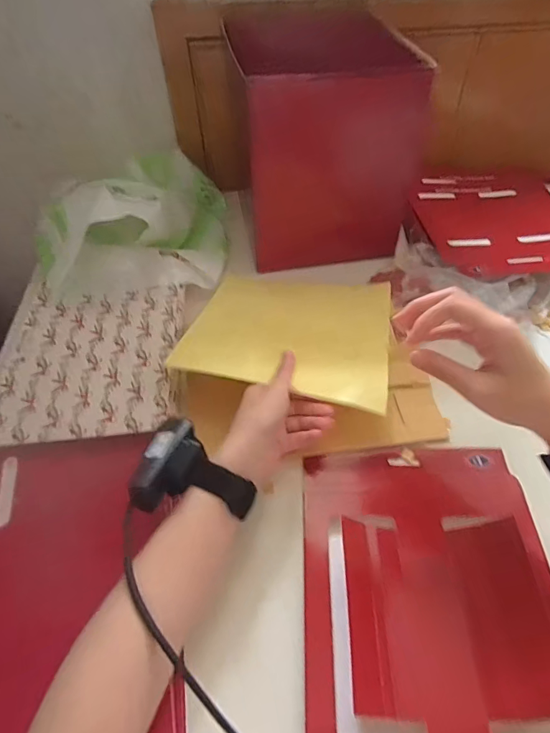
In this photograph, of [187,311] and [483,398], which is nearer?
[483,398]

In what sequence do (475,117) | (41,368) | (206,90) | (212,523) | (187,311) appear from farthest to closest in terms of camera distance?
(475,117) > (206,90) > (187,311) > (41,368) > (212,523)

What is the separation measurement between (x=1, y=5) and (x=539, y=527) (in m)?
0.843

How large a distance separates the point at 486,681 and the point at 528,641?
4.0 cm

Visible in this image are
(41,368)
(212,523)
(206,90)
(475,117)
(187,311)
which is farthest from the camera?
(475,117)

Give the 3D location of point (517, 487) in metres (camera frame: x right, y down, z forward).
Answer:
(0.219, 0.109, 0.389)

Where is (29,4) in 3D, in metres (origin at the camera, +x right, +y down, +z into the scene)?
(-0.312, -0.462, 0.553)

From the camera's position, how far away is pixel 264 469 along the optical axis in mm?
367

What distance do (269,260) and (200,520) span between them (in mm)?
364

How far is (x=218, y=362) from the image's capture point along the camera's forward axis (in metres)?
0.458

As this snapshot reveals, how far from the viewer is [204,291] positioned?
0.557 m

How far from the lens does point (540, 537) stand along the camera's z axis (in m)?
0.359

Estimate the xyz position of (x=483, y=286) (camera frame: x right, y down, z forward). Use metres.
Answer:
(0.239, -0.093, 0.487)

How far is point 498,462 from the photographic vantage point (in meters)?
0.412

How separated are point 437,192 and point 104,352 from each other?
0.541 m

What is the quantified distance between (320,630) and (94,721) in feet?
0.498

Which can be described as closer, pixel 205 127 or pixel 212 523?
pixel 212 523

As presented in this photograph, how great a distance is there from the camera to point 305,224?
0.572 metres

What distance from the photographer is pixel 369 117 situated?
50.6cm

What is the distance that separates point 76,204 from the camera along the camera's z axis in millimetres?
517

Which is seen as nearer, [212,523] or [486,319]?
[486,319]

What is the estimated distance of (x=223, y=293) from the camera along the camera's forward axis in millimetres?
541

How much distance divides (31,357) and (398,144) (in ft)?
1.608
